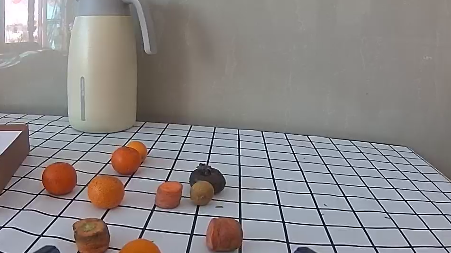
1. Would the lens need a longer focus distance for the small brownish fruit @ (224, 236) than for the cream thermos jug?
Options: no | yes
no
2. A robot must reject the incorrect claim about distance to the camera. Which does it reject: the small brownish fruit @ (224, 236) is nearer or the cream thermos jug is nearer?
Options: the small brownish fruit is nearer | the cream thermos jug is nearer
the cream thermos jug is nearer
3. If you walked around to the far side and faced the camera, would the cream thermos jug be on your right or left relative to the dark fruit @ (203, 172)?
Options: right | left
right
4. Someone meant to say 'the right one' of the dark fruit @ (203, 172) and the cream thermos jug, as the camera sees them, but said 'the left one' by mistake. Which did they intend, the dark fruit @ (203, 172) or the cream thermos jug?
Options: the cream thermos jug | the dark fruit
the dark fruit
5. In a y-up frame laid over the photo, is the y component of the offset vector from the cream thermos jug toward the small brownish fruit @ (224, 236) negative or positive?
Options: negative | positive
negative
